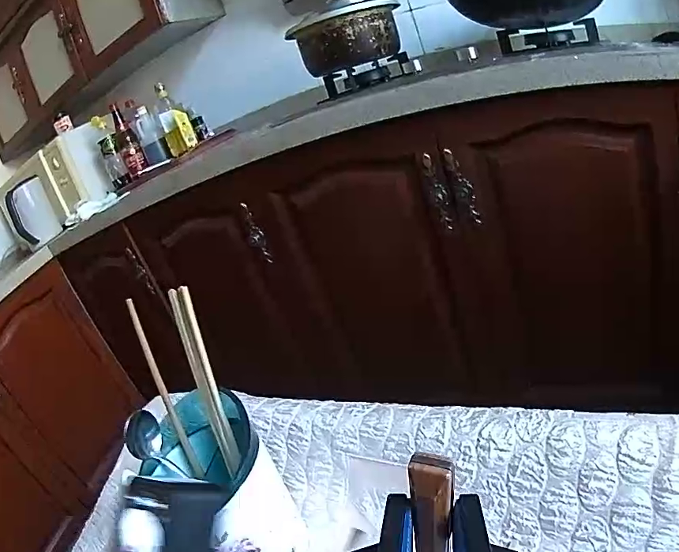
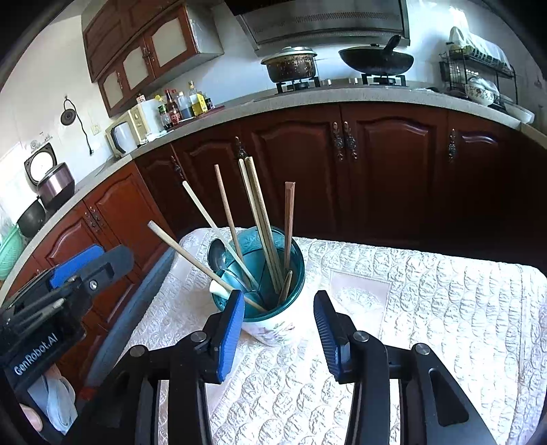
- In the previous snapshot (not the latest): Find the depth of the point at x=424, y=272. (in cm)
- 94 cm
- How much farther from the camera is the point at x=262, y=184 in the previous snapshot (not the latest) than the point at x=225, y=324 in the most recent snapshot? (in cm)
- 89 cm
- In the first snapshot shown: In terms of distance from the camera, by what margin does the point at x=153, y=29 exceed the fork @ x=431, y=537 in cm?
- 108 cm
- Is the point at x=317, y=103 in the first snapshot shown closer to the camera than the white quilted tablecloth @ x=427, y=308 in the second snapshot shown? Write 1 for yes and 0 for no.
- 0
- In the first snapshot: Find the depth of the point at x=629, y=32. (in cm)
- 92 cm
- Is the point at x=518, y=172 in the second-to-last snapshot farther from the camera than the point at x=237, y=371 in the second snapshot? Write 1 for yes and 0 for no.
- 1
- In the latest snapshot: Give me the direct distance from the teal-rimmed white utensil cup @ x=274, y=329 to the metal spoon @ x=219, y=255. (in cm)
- 12 cm
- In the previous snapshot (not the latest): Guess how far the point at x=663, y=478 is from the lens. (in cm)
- 26 cm
